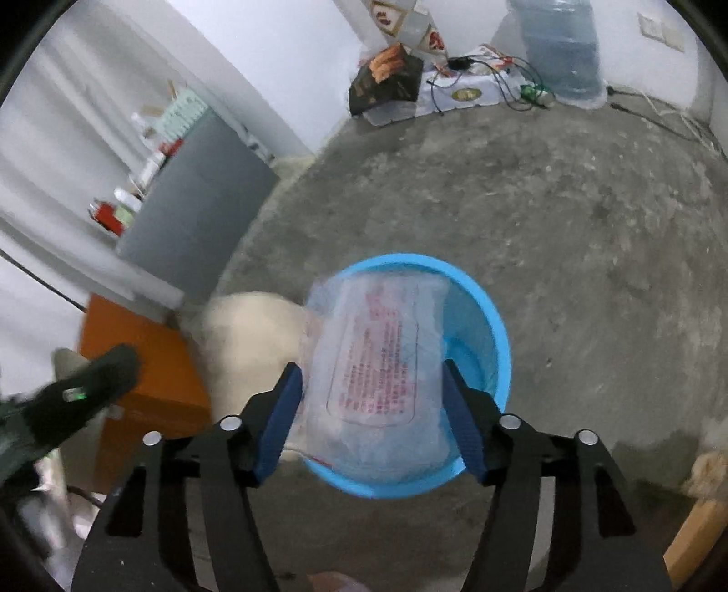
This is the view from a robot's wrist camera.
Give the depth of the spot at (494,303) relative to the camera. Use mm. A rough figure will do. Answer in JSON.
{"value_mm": 460}
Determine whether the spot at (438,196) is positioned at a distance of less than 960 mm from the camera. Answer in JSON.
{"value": true}
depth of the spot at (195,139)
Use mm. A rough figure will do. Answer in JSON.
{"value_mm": 670}
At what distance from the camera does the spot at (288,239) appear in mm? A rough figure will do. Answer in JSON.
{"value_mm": 810}
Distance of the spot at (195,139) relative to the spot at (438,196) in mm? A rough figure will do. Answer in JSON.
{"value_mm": 779}
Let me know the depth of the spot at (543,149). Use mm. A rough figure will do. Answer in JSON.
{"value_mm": 521}
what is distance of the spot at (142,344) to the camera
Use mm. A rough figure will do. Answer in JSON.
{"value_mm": 592}
